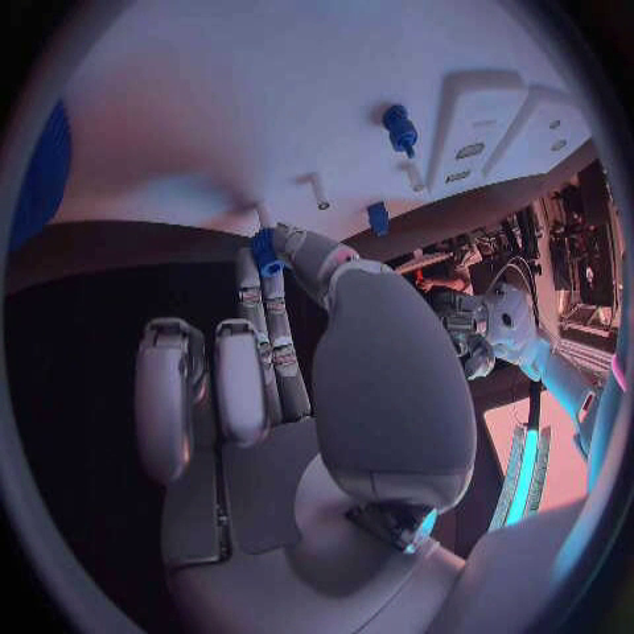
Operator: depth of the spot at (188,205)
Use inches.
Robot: about 3.1 inches
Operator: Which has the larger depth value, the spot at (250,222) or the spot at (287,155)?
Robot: the spot at (250,222)
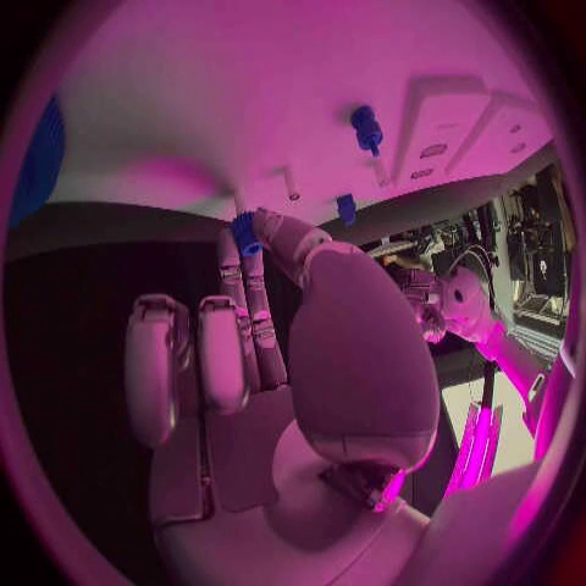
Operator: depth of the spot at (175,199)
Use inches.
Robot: about 3.4 inches
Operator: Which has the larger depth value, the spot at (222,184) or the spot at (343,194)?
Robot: the spot at (343,194)
